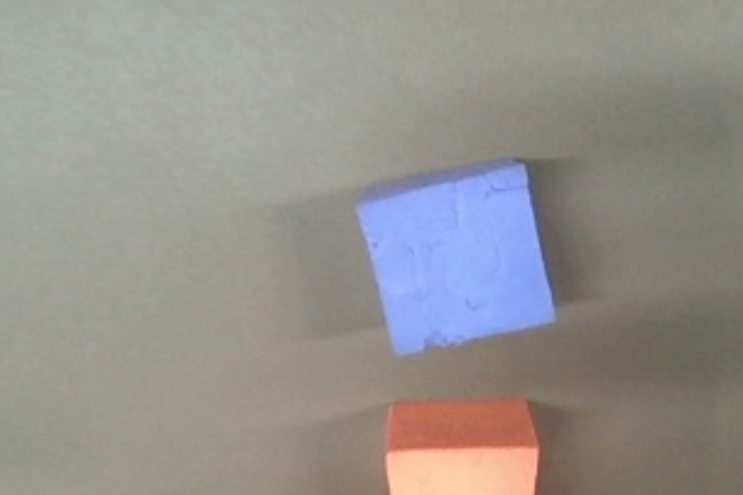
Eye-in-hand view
> Wider than 1 inch? I mean the purple-blue block at (452, 236). Return a boolean.
True
> what depth is the orange block at (457, 457) at
In inches, please.
15 inches.
> the depth at the purple-blue block at (452, 236)? In inches, please.
14 inches.
> Judging from the image, how far is the purple-blue block at (452, 236) from the orange block at (457, 457)? In inches, please.
3 inches.
